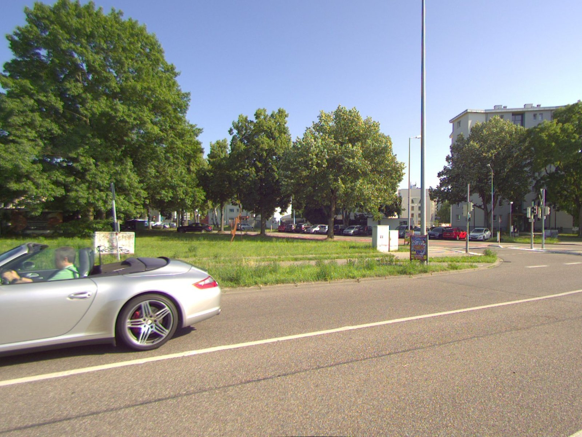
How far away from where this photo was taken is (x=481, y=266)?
13.2 metres

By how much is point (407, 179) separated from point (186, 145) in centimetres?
2432

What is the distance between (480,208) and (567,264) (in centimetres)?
6055

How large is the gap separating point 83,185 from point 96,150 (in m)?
3.41

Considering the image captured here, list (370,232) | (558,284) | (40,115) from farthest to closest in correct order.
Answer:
(40,115)
(370,232)
(558,284)

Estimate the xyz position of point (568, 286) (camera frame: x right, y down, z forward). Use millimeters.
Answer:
(6965, 1644, 8494)

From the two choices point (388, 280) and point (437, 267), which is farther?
point (437, 267)

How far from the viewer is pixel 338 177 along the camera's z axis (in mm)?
27490

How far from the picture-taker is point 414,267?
461 inches

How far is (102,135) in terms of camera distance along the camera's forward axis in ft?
114

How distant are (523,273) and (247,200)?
29843 mm

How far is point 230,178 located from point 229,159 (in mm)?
7327

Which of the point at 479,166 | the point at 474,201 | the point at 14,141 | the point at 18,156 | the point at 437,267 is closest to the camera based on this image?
the point at 437,267

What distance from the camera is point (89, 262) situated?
4458 millimetres

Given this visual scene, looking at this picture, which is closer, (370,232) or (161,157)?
(370,232)

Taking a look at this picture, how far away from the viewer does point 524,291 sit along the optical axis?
8.00 m

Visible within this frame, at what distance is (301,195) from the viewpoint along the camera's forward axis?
1448 inches

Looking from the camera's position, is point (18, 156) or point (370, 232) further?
point (18, 156)

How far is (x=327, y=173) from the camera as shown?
28.6 metres

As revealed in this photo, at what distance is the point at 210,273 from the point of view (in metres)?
4.85

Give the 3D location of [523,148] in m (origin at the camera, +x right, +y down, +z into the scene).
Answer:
(36.91, -10.59, 54.27)

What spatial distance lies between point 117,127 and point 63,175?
18.8ft

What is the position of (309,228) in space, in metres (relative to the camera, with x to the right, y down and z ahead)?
(3.25, 1.66, 60.73)
